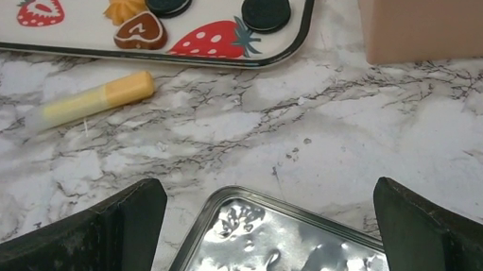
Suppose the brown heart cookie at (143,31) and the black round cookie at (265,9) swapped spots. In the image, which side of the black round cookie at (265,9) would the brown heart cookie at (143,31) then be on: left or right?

Right.

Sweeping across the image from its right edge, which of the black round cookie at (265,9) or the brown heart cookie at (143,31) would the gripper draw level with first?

The black round cookie.

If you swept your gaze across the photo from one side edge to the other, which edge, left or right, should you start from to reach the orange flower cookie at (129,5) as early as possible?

Left.

